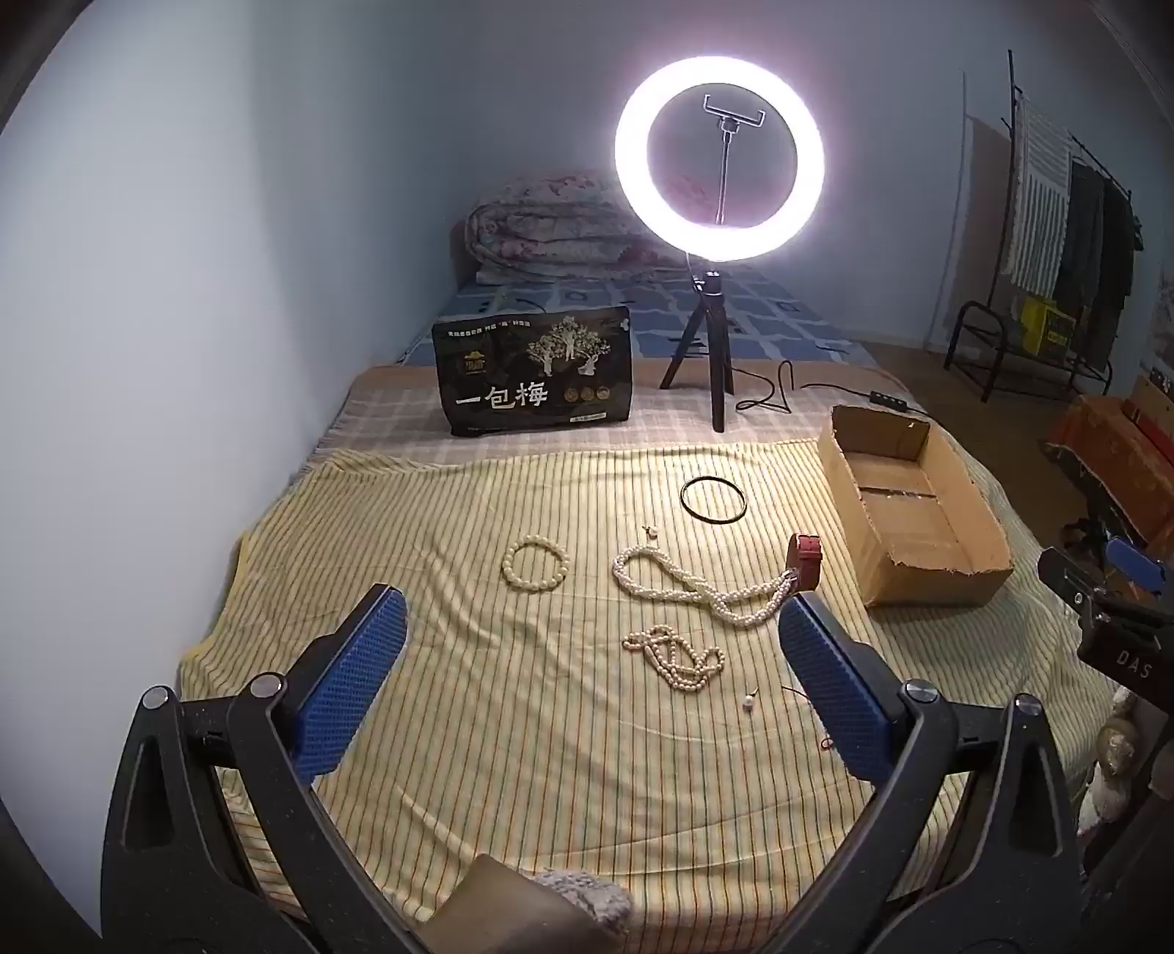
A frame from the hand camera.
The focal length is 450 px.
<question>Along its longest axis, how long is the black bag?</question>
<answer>238 mm</answer>
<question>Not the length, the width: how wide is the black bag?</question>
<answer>142 mm</answer>
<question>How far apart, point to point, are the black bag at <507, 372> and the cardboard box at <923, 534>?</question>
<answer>521 mm</answer>
